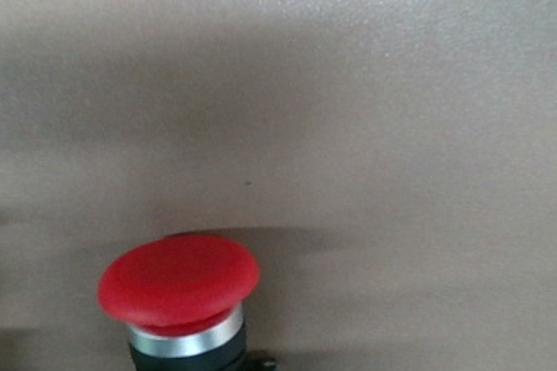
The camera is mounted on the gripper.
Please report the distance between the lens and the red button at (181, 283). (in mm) 137 millimetres
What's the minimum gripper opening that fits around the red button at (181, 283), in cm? 3.9 centimetres
